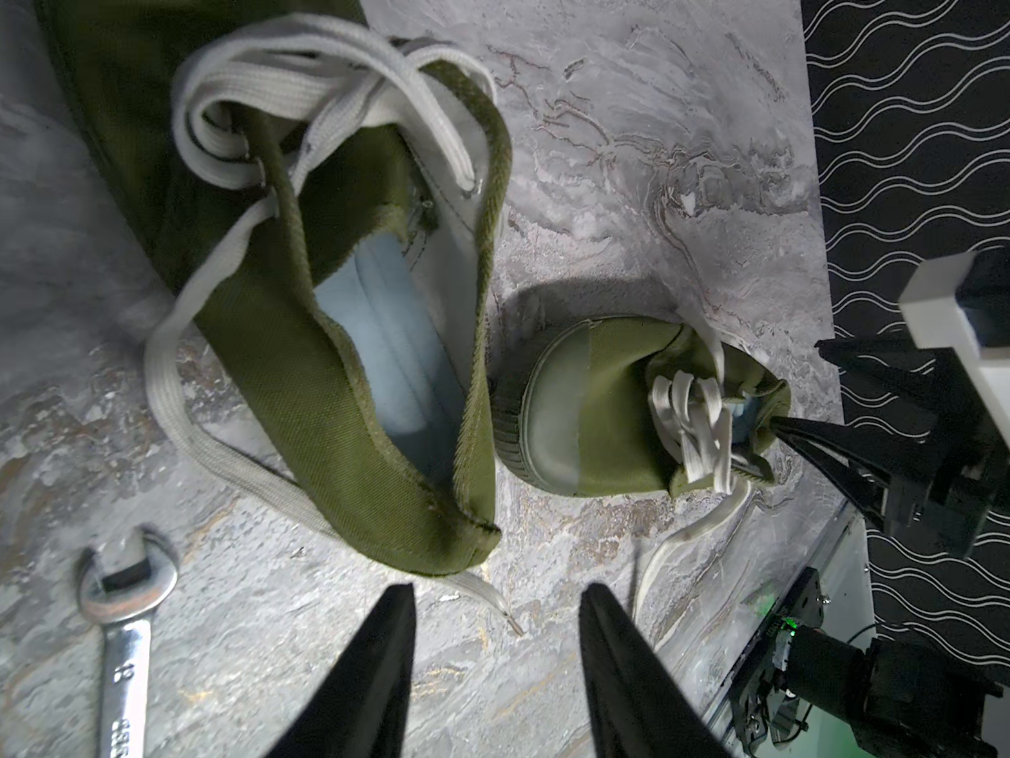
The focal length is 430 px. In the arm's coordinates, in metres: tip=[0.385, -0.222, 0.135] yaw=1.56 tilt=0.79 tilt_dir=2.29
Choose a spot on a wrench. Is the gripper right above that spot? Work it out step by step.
Wrench: at (117, 600)
Where the gripper would land: (373, 519)
Gap right in the image ≈ -0.074 m
Gap up in the image ≈ -0.021 m
Image right, in the arm's axes = (cos(yaw), sin(yaw)) = (cos(1.56), sin(1.56)) = (0.011, 1.000)
Image up, in the arm's axes = (-sin(yaw), cos(yaw)) = (-1.000, 0.011)
Move = gap right · image right + gap up · image up = -0.074 · (0.011, 1.000) + (-0.021) · (-1.000, 0.011) = (0.020, -0.074) m
New position = tip + move = (0.385, -0.222) + (0.020, -0.074) = (0.405, -0.296) m
Distance to move = √(0.020² + (-0.074)²) = 0.077 m
Lined up (within 0.02 m)? 0.077 ≥ 0.02, so no
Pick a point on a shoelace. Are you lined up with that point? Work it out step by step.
Shoelace: at (310, 68)
Where the gripper would land: (373, 519)
Gap right in the image ≈ -0.030 m
Gap up in the image ≈ 0.125 m
Image right, in the arm's axes = (cos(yaw), sin(yaw)) = (cos(1.56), sin(1.56)) = (0.011, 1.000)
Image up, in the arm's axes = (-sin(yaw), cos(yaw)) = (-1.000, 0.011)
Move = gap right · image right + gap up · image up = -0.030 · (0.011, 1.000) + 0.125 · (-1.000, 0.011) = (-0.125, -0.029) m
New position = tip + move = (0.385, -0.222) + (-0.125, -0.029) = (0.260, -0.251) m
Distance to move = √((-0.125)² + (-0.029)²) = 0.128 m
Lined up (within 0.02 m)? 0.128 ≥ 0.02, so no
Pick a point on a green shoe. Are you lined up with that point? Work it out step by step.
Green shoe: at (301, 151)
Where the gripper would land: (373, 519)
Gap right in the image ≈ -0.032 m
Gap up in the image ≈ 0.105 m
Image right, in the arm's axes = (cos(yaw), sin(yaw)) = (cos(1.56), sin(1.56)) = (0.011, 1.000)
Image up, in the arm's axes = (-sin(yaw), cos(yaw)) = (-1.000, 0.011)
Move = gap right · image right + gap up · image up = -0.032 · (0.011, 1.000) + 0.105 · (-1.000, 0.011) = (-0.105, -0.031) m
New position = tip + move = (0.385, -0.222) + (-0.105, -0.031) = (0.280, -0.253) m
Distance to move = √((-0.105)² + (-0.031)²) = 0.109 m
Lined up (within 0.02 m)? 0.109 ≥ 0.02, so no
